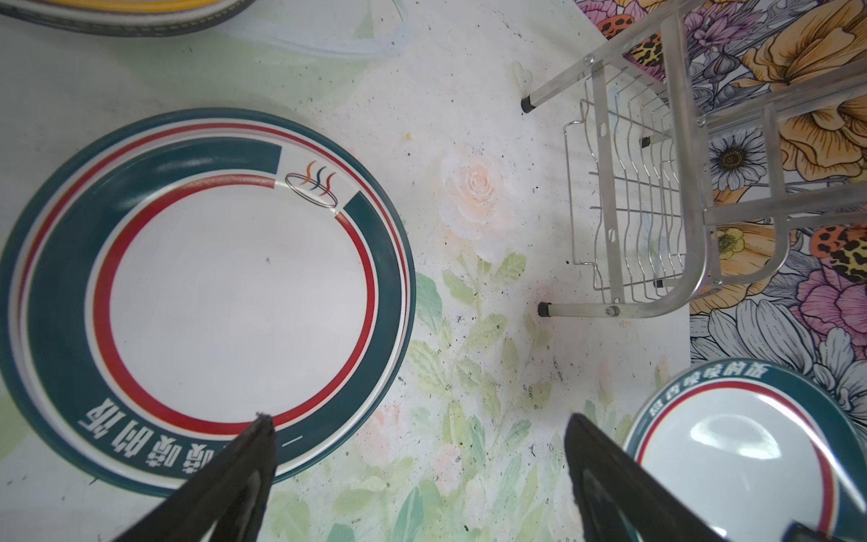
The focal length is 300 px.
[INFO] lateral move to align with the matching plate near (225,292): 5 inches left.
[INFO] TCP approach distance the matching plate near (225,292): 4 inches.
